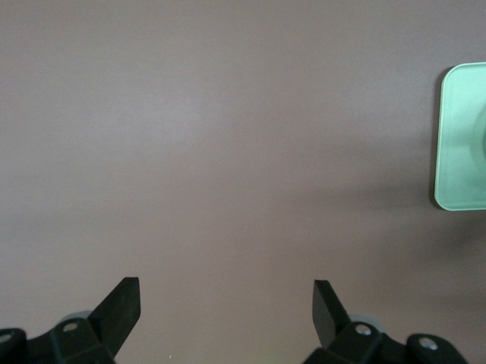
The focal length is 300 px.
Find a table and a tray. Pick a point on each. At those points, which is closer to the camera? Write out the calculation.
Table: pixel (227, 296), depth ≈ 62.0 cm
Tray: pixel (463, 136), depth ≈ 53.9 cm
Compare the depths: 53.9 < 62.0
Closer to the camera: tray
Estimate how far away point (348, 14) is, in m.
0.514
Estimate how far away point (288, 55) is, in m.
0.531
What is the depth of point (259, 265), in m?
0.604
